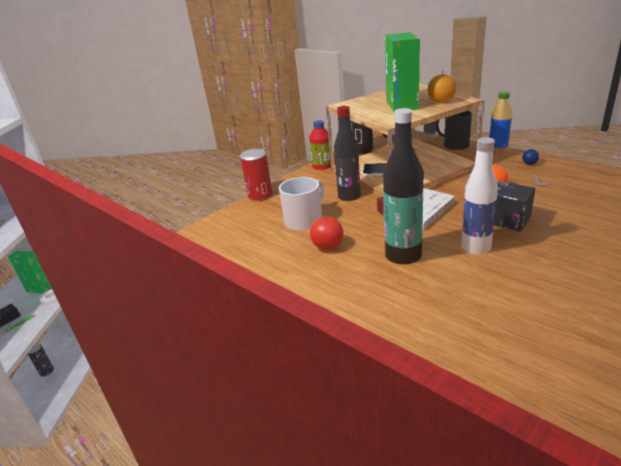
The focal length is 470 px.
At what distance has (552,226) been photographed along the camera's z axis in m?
1.002

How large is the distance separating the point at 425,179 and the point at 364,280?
43.6 cm

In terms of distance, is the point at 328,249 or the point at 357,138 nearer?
the point at 328,249

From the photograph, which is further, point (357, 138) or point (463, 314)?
point (357, 138)

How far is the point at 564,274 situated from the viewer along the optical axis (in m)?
0.863

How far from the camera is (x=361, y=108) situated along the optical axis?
122.3 cm

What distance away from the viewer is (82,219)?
0.629 meters

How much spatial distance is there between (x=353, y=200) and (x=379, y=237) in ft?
0.621

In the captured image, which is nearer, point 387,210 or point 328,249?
point 387,210

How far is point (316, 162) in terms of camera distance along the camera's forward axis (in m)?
1.372

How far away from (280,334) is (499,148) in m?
1.158

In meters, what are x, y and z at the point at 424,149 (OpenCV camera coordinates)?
(0.342, -0.251, 1.399)

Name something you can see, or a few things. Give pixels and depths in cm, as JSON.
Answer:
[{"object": "bottle", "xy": [501, 122], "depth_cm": 131.0}, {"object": "mug", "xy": [303, 204], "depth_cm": 106.3}]

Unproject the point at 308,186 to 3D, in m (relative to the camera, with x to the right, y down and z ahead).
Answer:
(-0.004, -0.110, 1.133)

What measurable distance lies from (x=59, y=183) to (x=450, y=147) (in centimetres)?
109.4

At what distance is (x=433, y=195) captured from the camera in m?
1.133

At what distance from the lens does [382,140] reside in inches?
60.37

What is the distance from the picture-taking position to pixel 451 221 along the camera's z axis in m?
1.062
